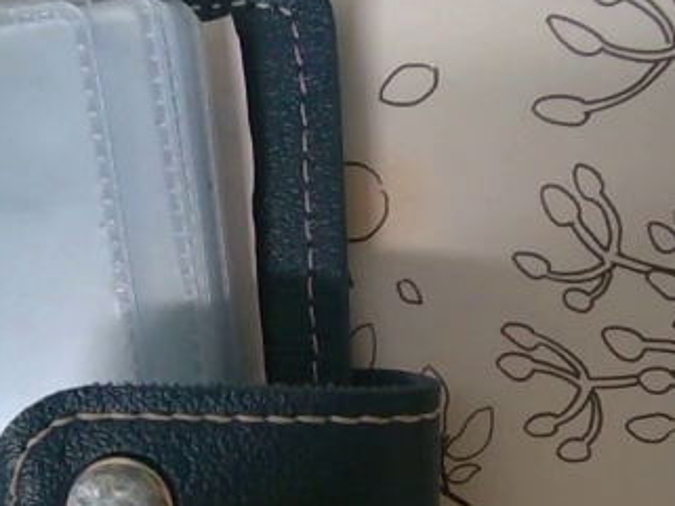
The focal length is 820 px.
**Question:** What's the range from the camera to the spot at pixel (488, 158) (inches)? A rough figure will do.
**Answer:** Looks like 3 inches.

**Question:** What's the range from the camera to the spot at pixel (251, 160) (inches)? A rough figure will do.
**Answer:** Looks like 3 inches.

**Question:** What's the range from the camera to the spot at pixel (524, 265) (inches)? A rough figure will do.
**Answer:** Looks like 3 inches.

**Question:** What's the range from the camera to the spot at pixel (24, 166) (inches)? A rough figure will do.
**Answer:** Looks like 3 inches.

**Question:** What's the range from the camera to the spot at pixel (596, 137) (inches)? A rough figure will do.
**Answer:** Looks like 3 inches.

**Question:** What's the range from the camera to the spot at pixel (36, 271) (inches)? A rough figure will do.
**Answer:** Looks like 3 inches.

